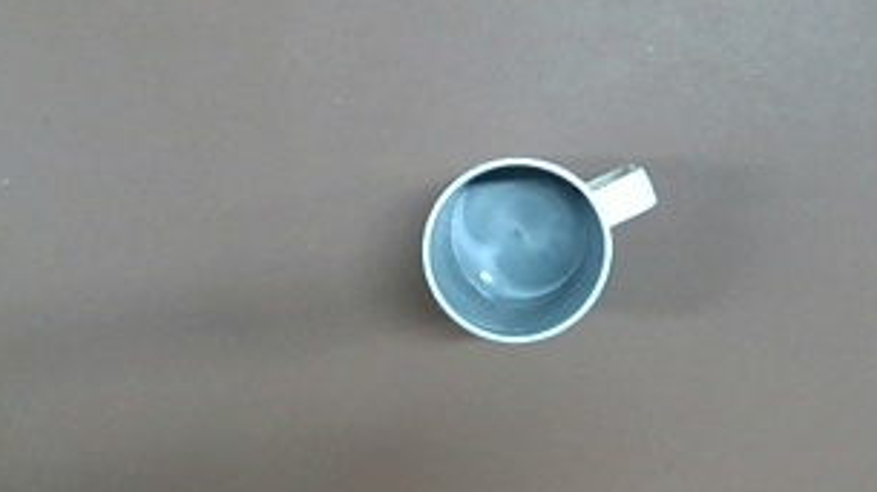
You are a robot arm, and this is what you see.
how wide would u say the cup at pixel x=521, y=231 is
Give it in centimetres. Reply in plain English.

The breadth of the cup at pixel x=521, y=231 is about 9.5 cm.

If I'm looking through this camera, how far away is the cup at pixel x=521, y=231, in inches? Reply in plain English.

The distance from the camera to the cup at pixel x=521, y=231 is 22.8 in.

